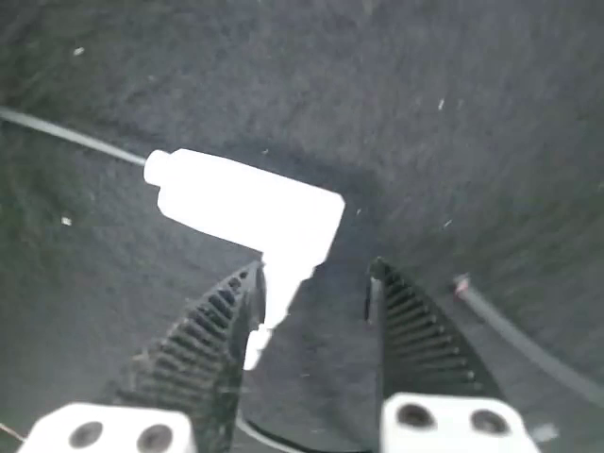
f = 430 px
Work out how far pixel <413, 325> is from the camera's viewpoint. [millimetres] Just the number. 103
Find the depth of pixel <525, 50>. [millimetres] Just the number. 118
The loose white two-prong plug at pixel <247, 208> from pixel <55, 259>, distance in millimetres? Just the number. 80
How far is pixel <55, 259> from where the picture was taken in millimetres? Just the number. 160
